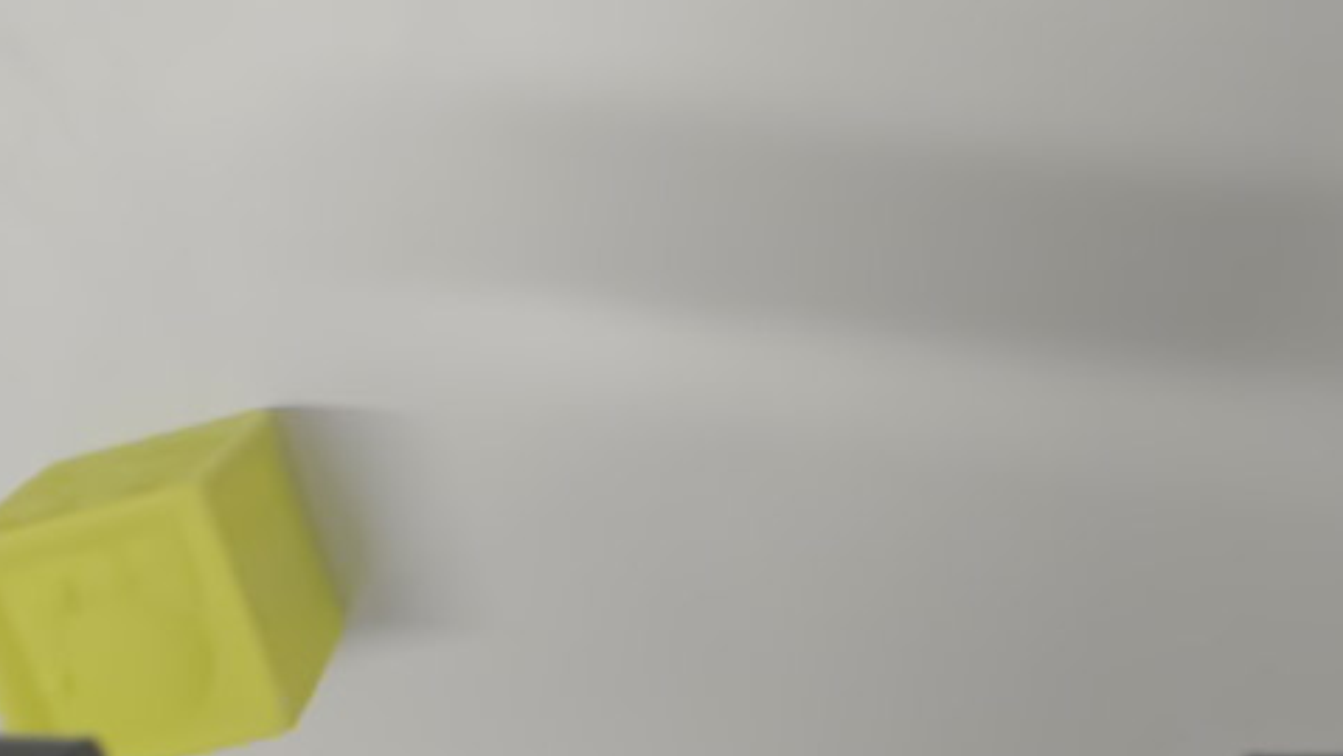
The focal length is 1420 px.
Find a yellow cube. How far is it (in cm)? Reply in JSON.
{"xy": [144, 594], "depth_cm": 27.2}
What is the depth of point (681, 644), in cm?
33.2
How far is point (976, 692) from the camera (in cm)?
33.6
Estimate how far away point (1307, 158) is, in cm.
30.3
